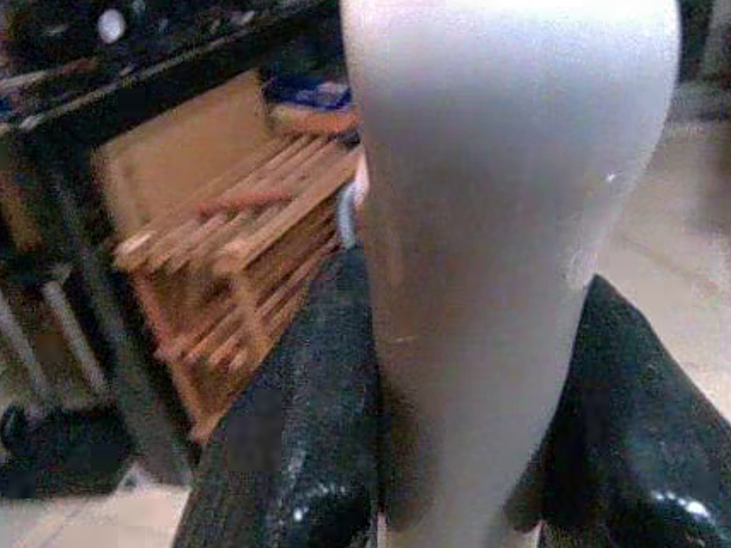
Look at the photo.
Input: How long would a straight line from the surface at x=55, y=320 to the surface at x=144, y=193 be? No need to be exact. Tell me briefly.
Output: Roughly 28cm in a straight line.
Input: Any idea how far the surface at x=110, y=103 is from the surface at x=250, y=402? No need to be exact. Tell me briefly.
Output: I get 107cm.
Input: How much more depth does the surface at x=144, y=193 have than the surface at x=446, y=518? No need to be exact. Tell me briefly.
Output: The surface at x=144, y=193 is 104cm farther back.
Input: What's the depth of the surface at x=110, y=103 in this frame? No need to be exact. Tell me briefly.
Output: Around 104cm.
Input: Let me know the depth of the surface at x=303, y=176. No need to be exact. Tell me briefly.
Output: 112cm or so.
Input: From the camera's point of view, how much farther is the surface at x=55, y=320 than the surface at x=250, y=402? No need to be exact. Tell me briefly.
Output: It's 114cm deeper.
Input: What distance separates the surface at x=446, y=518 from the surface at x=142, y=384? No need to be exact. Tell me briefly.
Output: The distance is about 111cm.
